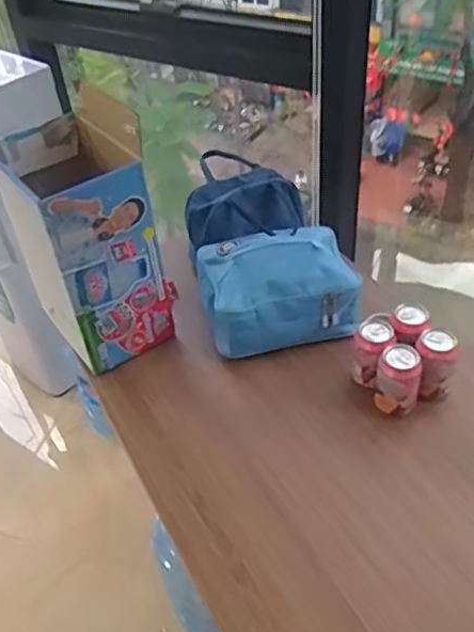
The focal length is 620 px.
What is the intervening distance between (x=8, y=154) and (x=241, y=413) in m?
0.59

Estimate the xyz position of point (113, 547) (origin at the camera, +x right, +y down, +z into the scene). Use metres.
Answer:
(-0.341, 0.638, 1.692)

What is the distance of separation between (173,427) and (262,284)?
28.3 cm

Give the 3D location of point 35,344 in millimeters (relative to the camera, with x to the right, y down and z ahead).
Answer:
(-640, 90, 1939)

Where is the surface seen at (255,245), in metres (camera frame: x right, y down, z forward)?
(0.034, -0.128, 1.111)

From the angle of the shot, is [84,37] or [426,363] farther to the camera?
[84,37]

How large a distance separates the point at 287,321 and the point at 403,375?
0.23 meters

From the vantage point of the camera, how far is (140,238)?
996 millimetres

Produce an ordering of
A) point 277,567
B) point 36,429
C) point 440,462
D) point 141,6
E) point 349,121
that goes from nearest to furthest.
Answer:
1. point 277,567
2. point 440,462
3. point 349,121
4. point 141,6
5. point 36,429

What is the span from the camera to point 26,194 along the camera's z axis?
1038mm

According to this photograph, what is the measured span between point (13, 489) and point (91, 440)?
331mm

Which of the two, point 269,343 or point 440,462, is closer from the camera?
point 440,462

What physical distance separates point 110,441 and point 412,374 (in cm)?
141.6

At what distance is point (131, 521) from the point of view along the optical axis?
1696mm

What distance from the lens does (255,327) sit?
42.10 inches

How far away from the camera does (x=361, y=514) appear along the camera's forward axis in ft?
2.91

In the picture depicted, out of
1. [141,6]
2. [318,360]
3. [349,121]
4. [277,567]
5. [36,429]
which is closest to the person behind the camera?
[277,567]

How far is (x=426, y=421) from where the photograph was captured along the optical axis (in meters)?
1.01

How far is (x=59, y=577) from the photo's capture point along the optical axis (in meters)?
1.69

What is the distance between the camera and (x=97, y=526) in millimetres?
1719

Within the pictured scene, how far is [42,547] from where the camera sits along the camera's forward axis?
172.4 cm

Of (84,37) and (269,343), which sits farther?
(84,37)

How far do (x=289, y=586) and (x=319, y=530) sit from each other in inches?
3.56
